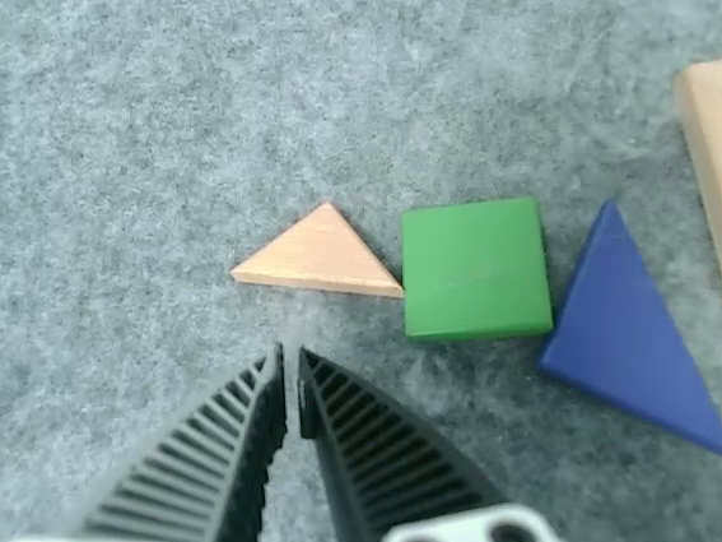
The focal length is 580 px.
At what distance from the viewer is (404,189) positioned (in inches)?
7.08

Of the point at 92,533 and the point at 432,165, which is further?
the point at 432,165

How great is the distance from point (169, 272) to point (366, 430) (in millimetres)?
107

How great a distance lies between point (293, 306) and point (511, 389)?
0.220 ft

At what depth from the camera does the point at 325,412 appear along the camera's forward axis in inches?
4.22

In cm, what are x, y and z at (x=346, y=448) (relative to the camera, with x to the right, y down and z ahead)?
(-0.2, 3.0, 9.8)

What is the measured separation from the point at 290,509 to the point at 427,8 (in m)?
0.162

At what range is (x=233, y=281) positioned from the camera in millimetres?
181

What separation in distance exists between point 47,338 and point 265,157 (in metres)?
0.091

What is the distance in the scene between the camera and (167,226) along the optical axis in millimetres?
186

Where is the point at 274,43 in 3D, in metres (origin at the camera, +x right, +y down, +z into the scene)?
(-0.029, -0.077, 0.196)

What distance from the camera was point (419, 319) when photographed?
15.6 centimetres

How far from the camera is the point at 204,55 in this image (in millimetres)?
198

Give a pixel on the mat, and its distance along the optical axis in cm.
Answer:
(93, 123), 19.6 cm

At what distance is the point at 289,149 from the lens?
18.8 centimetres

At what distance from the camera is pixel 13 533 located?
0.560 ft

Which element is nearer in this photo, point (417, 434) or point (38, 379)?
point (417, 434)
